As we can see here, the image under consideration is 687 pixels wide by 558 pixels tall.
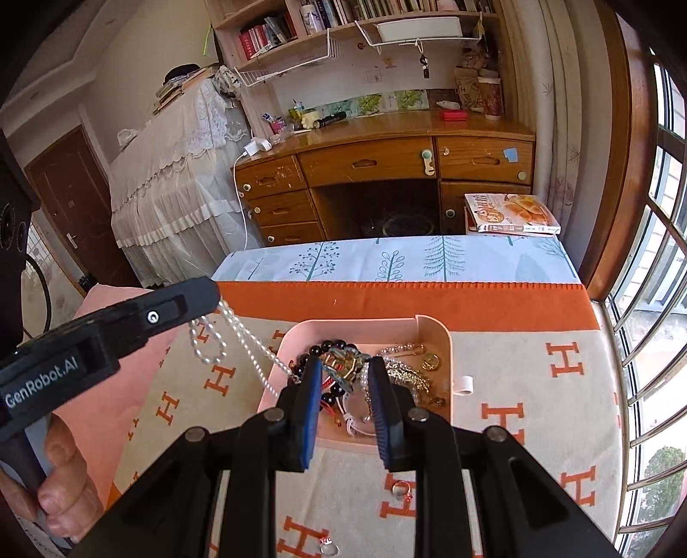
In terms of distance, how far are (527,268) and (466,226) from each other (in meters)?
0.372

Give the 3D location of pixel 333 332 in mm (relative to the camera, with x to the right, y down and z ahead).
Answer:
(-13, 42, 298)

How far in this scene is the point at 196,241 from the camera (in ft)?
4.181

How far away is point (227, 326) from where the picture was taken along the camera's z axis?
390 mm

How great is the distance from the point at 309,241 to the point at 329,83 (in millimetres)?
864

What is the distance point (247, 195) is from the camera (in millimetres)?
1064

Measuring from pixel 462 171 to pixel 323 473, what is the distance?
2.893 feet

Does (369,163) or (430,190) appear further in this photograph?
(430,190)

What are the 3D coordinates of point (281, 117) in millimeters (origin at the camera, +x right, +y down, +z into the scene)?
(-338, -954, 1139)

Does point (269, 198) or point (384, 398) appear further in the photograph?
point (269, 198)

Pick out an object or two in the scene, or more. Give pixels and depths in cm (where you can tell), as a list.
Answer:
- gold-and-teal brooch (344, 365): 26.0 cm
- necklace (241, 335)
- blanket (537, 408): 19.2 cm
- red stone (402, 489): 18.5 cm
- tray (434, 326): 25.2 cm
- silver ring (329, 548)

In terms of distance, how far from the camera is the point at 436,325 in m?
0.246

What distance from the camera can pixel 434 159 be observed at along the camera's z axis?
0.736 meters

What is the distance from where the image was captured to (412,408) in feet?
0.267

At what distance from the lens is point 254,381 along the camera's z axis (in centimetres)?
30.8

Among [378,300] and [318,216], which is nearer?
[378,300]

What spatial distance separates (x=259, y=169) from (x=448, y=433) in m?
1.113

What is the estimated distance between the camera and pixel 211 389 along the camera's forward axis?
0.314m
